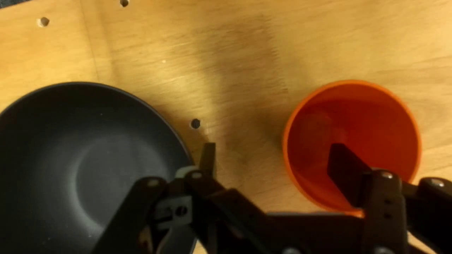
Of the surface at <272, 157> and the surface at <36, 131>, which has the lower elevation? It's the surface at <272, 157>.
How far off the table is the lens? It's 239 mm up.
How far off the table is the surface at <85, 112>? Its height is 31 mm.
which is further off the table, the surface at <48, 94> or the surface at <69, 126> It's the surface at <48, 94>.
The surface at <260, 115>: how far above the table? Its height is 0 mm.
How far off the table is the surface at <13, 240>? Its height is 47 mm.
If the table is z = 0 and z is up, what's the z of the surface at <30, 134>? Its height is 44 mm.
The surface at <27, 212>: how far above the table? Its height is 34 mm.
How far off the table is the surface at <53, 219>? It's 21 mm up.
